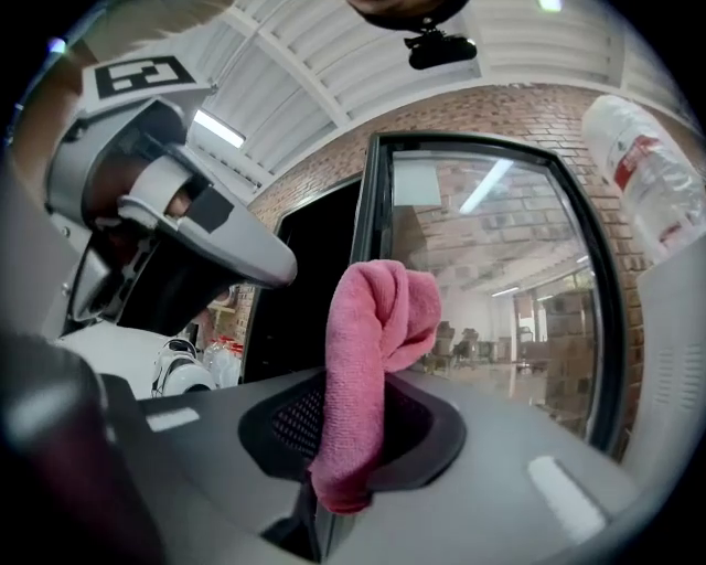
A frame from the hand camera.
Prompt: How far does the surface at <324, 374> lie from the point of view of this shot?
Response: 0.085 m

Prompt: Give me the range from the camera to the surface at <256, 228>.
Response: 0.078 m

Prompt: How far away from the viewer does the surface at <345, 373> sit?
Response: 0.074 m

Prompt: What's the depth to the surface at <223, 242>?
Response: 0.065 m

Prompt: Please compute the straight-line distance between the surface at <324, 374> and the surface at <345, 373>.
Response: 0.018 m

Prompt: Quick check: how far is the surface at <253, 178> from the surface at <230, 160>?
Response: 0.502 m

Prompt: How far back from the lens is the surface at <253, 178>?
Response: 2.191 m

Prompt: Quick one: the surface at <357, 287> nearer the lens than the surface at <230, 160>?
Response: yes

